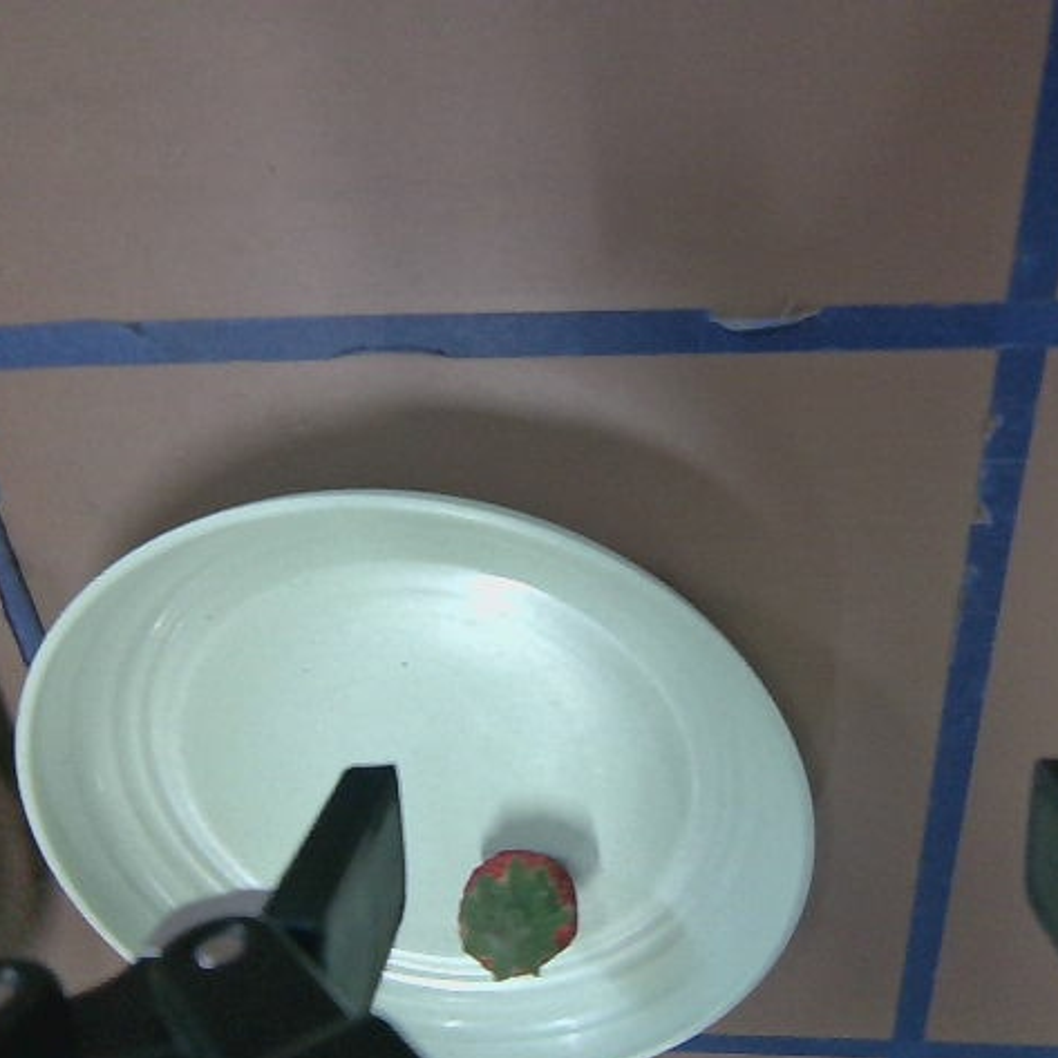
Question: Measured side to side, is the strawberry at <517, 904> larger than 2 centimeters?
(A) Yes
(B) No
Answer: A

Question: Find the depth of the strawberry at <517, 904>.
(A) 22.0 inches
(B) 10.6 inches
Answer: B

